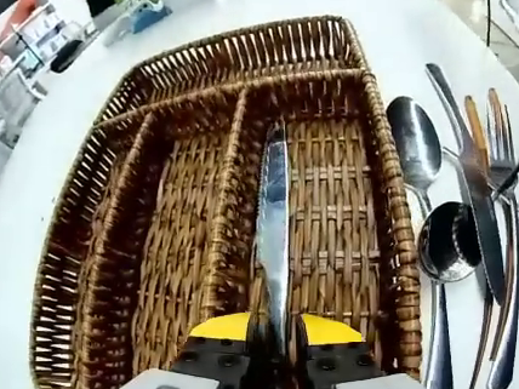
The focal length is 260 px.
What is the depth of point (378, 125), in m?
0.122
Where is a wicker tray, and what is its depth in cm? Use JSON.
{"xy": [147, 257], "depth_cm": 16.4}
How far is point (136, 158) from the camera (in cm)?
16.9
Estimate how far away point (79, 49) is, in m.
1.181
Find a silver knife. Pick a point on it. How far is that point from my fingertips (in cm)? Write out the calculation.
Where the fingertips would meet: at (273, 286), depth ≈ 12.4 cm
Silver knife: at (273, 184), depth ≈ 15.9 cm
Forward = object depth − fingertip depth = 15.9 − 12.4 = 3.5 cm
Right of the fingertips ≈ 0.0 cm
Down from the fingertips ≈ -5.3 cm
Straight-line distance = √(forward² + right² + down²) = √(3.5² + 0.0² + (-5.3)²) = 6.4 cm
